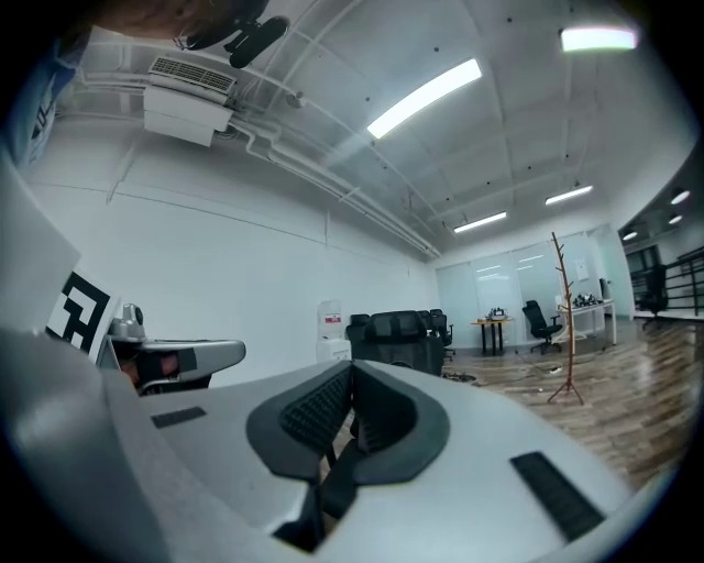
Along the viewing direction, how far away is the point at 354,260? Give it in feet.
It's 8.6ft away.
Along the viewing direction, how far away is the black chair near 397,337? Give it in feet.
It's 3.0ft away.
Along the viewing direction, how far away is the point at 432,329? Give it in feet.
It's 10.9ft away.
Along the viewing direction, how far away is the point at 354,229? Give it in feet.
It's 9.1ft away.
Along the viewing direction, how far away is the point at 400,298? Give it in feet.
It's 10.9ft away.
